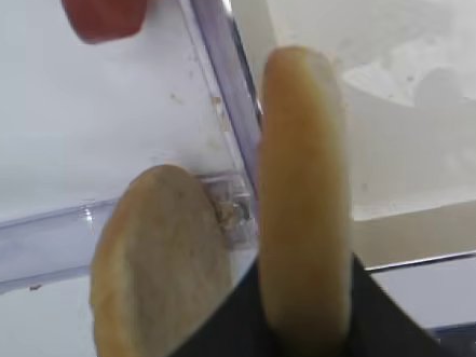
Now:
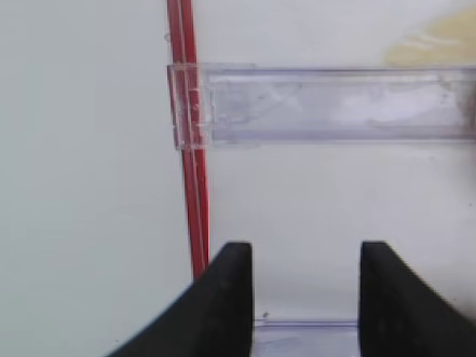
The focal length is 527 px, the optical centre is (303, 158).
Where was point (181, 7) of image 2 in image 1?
out of view
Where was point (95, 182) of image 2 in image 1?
out of view
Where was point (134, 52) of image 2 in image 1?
out of view
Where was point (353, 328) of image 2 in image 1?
[68, 217]
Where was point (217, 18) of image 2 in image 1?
out of view
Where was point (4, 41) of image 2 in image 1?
out of view
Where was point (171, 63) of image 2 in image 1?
out of view
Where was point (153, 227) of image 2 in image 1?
out of view
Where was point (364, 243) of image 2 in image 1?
on the gripper
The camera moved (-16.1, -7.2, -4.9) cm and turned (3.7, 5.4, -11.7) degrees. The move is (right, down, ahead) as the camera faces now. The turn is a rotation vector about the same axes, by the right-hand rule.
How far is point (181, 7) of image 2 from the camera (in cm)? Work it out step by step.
Match in image 1: out of view, so can't triangulate
Estimated depth ≈ 22.3 cm
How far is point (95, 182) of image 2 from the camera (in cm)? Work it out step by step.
Match in image 1: out of view, so can't triangulate
Estimated depth ≈ 25.5 cm
